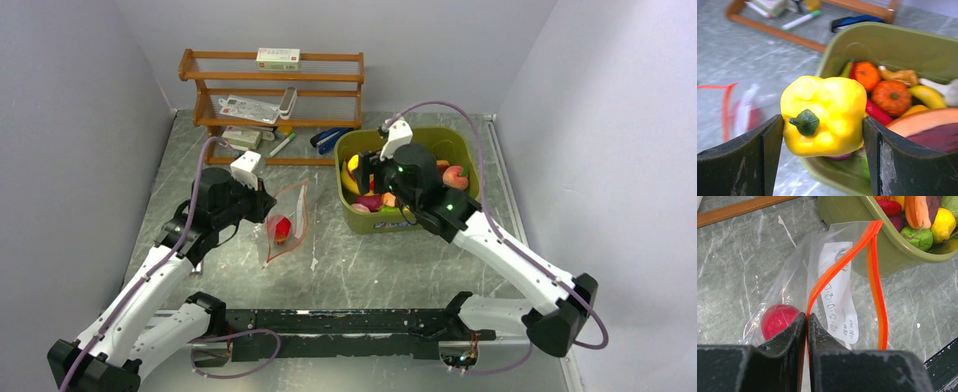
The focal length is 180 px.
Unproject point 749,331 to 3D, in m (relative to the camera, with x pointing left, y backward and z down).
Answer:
(0.143, -0.312, 0.068)

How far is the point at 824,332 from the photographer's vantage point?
0.328 ft

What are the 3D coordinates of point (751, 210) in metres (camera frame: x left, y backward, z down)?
(0.157, -0.353, -0.173)

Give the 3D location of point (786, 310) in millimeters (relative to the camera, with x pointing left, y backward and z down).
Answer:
(65, -276, 27)

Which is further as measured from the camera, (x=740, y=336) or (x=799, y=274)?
(x=799, y=274)

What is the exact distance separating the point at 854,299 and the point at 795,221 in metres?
0.214

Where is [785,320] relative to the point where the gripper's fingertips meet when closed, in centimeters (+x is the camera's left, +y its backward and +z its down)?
(4.8, -11.8, 2.3)

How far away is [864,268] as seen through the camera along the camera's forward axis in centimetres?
38.2

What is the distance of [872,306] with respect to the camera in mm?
391

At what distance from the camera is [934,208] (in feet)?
1.164

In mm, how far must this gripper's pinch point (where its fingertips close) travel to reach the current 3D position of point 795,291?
210

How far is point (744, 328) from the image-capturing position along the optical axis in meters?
0.310

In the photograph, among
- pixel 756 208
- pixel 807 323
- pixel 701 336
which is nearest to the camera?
pixel 807 323

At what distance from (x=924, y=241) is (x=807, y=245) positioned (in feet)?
0.762

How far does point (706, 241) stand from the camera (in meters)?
0.322

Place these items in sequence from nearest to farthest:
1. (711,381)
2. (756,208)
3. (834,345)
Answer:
(711,381)
(834,345)
(756,208)

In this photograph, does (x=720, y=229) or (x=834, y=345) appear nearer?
(x=834, y=345)

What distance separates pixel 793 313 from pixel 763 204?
0.244 meters

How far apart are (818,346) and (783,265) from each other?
0.986 feet

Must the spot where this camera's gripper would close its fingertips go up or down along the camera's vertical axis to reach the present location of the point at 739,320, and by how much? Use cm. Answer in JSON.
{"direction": "down", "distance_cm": 3.1}

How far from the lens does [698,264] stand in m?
0.309

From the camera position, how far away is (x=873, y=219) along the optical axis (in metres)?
0.253

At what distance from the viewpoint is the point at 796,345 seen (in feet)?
0.262

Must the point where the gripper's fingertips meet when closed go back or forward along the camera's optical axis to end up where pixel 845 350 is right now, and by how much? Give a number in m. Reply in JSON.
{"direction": "back", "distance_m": 0.113}

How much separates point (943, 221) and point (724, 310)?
456mm

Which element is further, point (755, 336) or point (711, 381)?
point (755, 336)

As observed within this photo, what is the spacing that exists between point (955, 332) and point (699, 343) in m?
0.547
